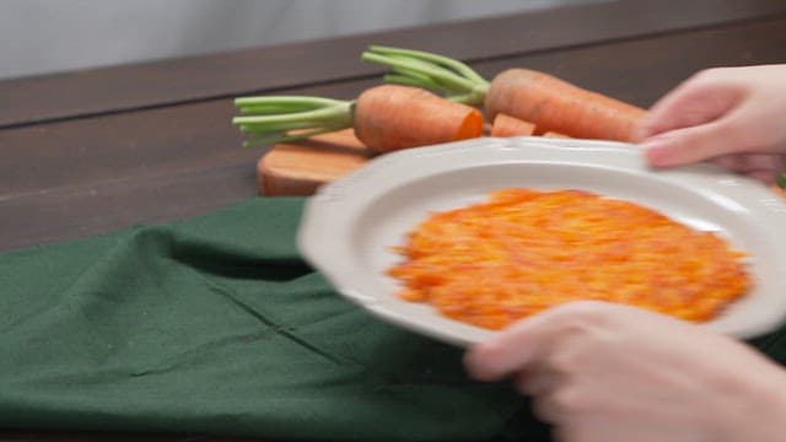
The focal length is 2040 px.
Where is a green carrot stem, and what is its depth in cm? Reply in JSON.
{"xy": [431, 73], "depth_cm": 130.1}
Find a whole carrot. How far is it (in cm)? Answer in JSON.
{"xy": [516, 95], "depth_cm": 125.1}
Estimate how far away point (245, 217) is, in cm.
113.7
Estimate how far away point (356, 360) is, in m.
1.00
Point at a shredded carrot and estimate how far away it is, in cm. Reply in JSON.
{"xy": [564, 258], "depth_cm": 98.3}
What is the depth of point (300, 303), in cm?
104.7
